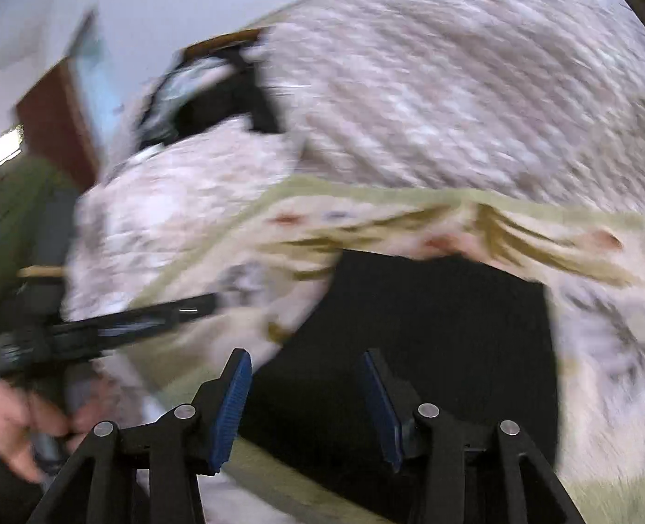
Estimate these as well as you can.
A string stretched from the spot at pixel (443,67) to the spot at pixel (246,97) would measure 16.2 inches.
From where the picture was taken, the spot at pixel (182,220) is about 16.2 inches away.
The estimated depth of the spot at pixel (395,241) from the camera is 13.5 inches.
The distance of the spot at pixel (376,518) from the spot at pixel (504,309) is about 6.9 inches.
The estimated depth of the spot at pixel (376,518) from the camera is 3.9 inches.
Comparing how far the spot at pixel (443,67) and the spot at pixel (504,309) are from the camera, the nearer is the spot at pixel (504,309).
